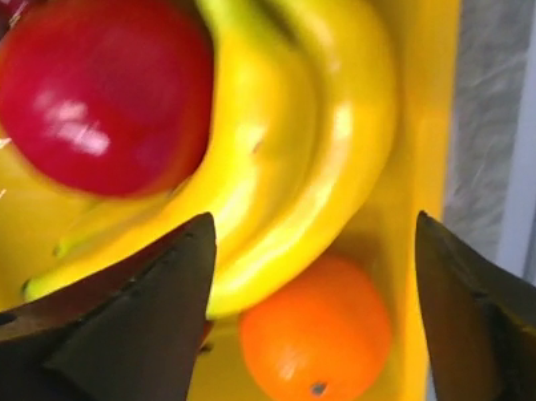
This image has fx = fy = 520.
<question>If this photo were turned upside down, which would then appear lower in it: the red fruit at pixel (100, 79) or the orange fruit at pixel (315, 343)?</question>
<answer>the red fruit</answer>
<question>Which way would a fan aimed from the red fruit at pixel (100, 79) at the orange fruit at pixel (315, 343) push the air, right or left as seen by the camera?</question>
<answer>right</answer>
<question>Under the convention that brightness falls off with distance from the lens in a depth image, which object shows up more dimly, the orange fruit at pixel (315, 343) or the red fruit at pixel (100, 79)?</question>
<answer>the orange fruit</answer>
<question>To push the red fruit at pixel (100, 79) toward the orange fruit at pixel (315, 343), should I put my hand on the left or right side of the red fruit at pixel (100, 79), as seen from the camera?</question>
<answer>left</answer>
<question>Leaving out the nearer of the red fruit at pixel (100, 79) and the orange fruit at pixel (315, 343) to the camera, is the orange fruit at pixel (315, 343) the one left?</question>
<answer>yes</answer>
